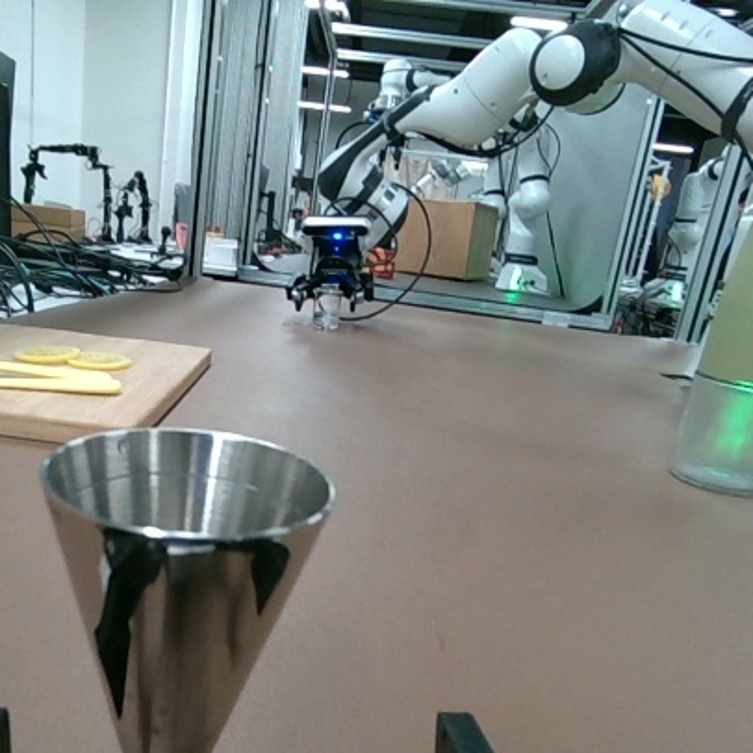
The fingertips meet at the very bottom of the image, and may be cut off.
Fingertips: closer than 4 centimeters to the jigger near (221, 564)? no
